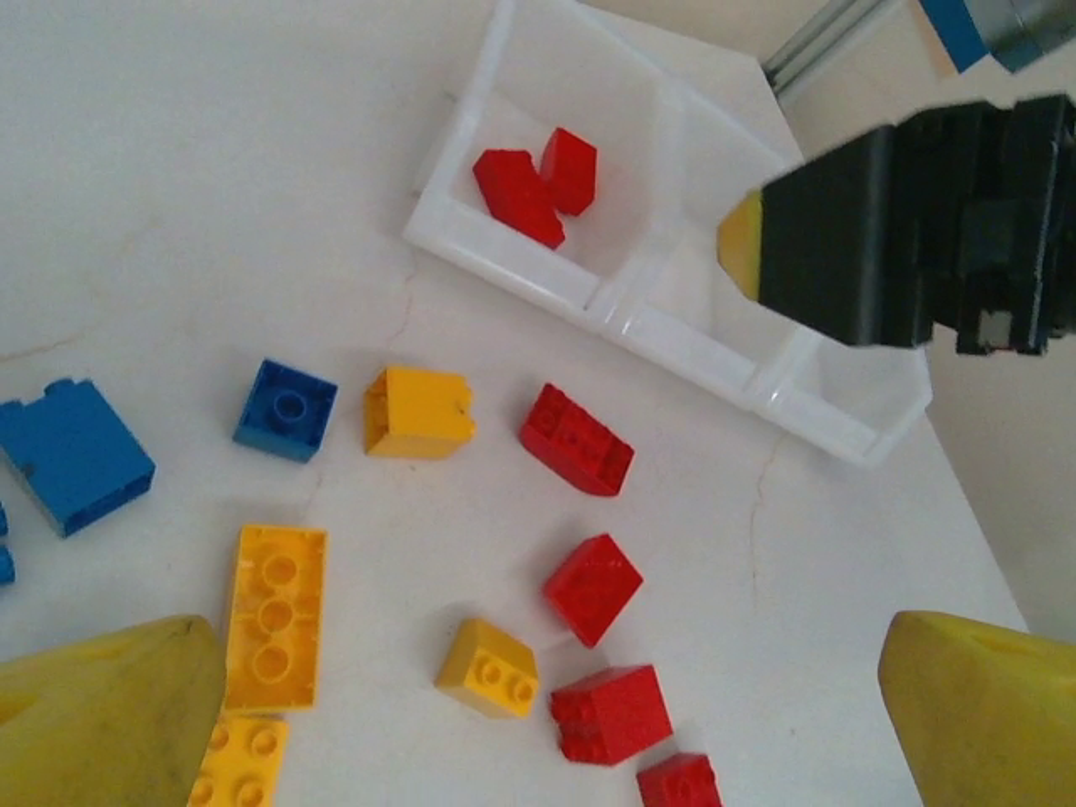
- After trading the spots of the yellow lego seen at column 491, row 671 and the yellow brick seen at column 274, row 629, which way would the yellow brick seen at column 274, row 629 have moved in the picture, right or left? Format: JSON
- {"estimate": "right"}
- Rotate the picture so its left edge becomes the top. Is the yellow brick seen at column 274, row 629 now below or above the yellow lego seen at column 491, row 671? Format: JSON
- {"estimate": "above"}
